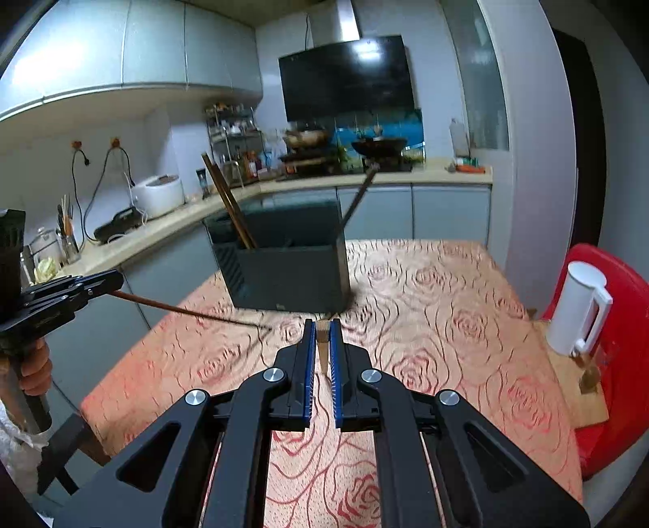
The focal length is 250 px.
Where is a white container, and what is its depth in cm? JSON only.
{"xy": [158, 195], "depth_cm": 100.2}
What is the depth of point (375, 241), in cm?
62.3
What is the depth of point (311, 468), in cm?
17.4
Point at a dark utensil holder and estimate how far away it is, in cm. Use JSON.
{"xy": [296, 270], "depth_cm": 36.4}
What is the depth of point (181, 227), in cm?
83.9
